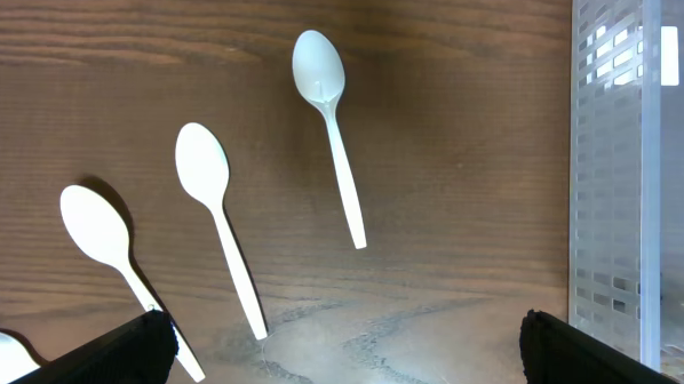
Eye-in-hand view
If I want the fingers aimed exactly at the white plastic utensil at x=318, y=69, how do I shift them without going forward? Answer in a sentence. For the TCP to aim directly at the white plastic utensil at x=318, y=69, the required in-plane correction is 18 mm left and 39 mm up.
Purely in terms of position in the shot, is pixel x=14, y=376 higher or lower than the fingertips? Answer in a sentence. Pixel x=14, y=376 is lower in the shot.
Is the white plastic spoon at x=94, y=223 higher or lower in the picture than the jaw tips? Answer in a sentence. The white plastic spoon at x=94, y=223 is higher in the picture.
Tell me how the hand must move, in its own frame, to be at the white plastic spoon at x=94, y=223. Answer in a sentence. In the end effector's own frame, reaching the white plastic spoon at x=94, y=223 takes a move of 180 mm left, 61 mm down and 163 mm forward.
